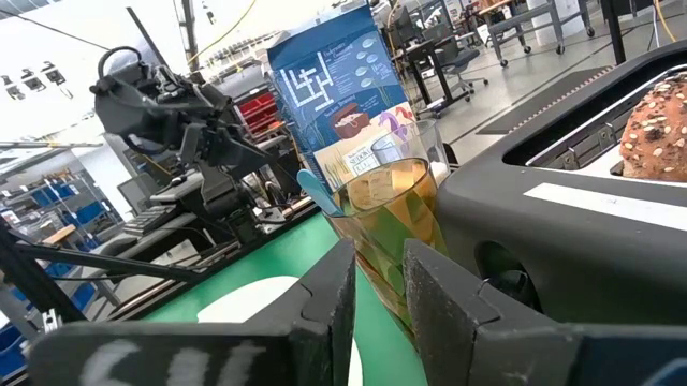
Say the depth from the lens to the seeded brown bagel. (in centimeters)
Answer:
~15.9 cm.
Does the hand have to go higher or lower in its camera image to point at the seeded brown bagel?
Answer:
Up.
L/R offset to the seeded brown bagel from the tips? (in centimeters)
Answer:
Right: 13.4 cm.
